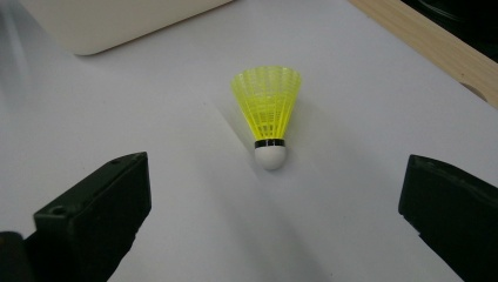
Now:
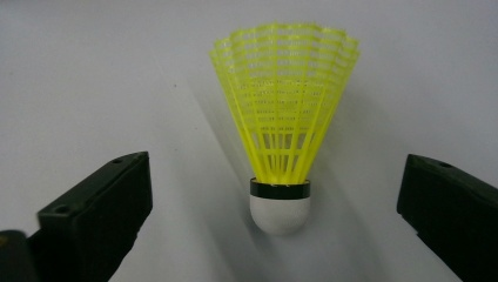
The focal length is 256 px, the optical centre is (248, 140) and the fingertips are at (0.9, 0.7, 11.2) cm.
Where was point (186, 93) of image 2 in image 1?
[212, 107]
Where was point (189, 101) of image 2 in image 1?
[215, 111]
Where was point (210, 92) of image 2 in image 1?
[226, 106]
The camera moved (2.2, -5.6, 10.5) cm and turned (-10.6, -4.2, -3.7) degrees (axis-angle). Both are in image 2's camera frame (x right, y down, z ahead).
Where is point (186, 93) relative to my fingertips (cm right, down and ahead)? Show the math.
Same point in image 1: (212, 107)
Lens distortion: small
Without the rotation = (212, 107) rotated by (10.6, 4.2, 3.7) degrees = (234, 56)
Shift in x = 234 - 186 = 48 px
Pixels from centre = 234 - 248 = -14 px
Depth = (focal length * move right - pixels from centre * move ahead) / shift = (256 * 2.2 - (-14) * 10.5) / 48 = (563.2 - (-147)) / 48 = 710.2 / 48 = 14.8 cm
Right of the camera = (x - centre x) * depth / focal length = (186 - 248) * 14.8 / 256 = -3.6 cm
Down from the camera = (y - centre y) * depth / focal length = (93 - 140) * 14.8 / 256 = -2.7 cm
From the fingertips = (right, down, depth) - fingertips = (-3.6, -2.7, 14.8) - (0.9, 0.7, 11.2) = (-4.5, -3.4, 3.6) cm
If I closed now, would that point be between the fingertips? no
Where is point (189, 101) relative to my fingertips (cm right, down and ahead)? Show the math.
Same point in image 1: (215, 111)
Lens distortion: small
Without the rotation = (215, 111) rotated by (10.6, 4.2, 3.7) degrees = (237, 60)
Shift in x = 237 - 189 = 48 px
Pixels from centre = 237 - 248 = -11 px
Depth = (focal length * move right - pixels from centre * move ahead) / shift = (256 * 2.2 - (-11) * 10.5) / 48 = (563.2 - (-115.5)) / 48 = 678.7 / 48 = 14.1 cm
Right of the camera = (x - centre x) * depth / focal length = (189 - 248) * 14.1 / 256 = -3.2 cm
Down from the camera = (y - centre y) * depth / focal length = (101 - 140) * 14.1 / 256 = -2.1 cm
From the fingertips = (right, down, depth) - fingertips = (-3.2, -2.1, 14.1) - (0.9, 0.7, 11.2) = (-4.1, -2.8, 2.9) cm
If I closed now, would that point be between the fingertips? no
